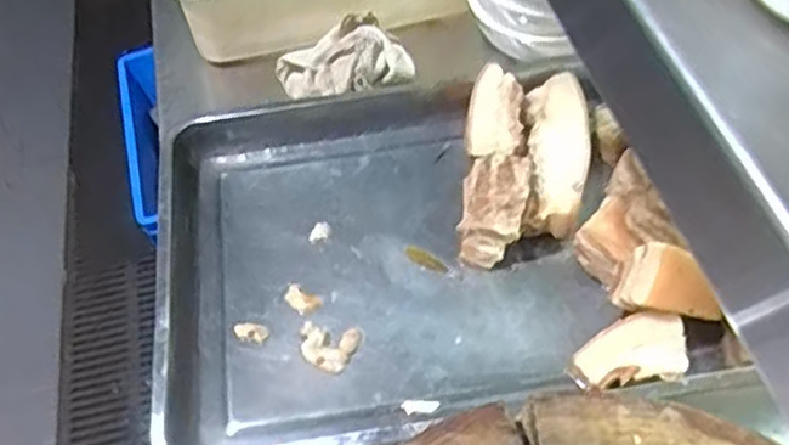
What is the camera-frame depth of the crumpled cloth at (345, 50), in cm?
92.9
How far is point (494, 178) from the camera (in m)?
0.774
